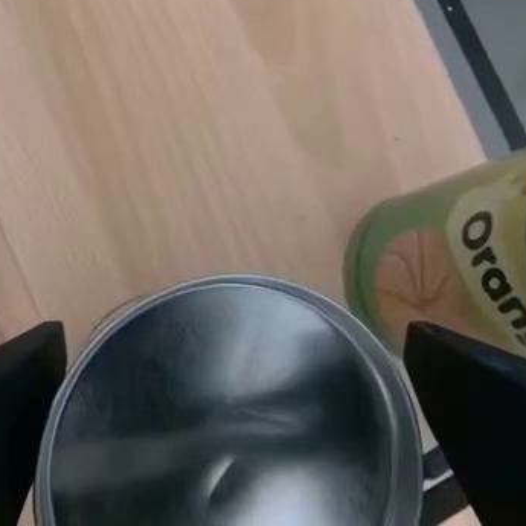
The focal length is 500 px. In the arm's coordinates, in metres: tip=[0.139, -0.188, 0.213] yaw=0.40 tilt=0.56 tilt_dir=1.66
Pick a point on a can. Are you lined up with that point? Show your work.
Can: pixel (230, 412)
Going straight down, the gripper lands at: (245, 338)
Error right in the image ≈ -0.008 m
Error up in the image ≈ -0.013 m
Image right, in the arm's axes = (cos(yaw), sin(yaw)) = (cos(0.40), sin(0.40)) = (0.921, 0.389)
Image up, in the arm's axes = (-sin(yaw), cos(yaw)) = (-0.389, 0.921)
Move = error right · image right + error up · image up = -0.008 · (0.921, 0.389) + (-0.013) · (-0.389, 0.921) = (-0.002, -0.015) m
Target = tip + move = (0.139, -0.188) + (-0.002, -0.015) = (0.137, -0.203) m
Distance to move = √((-0.002)² + (-0.015)²) = 0.015 m
Lined up (within 0.02 m)? 0.015 < 0.02, so yes
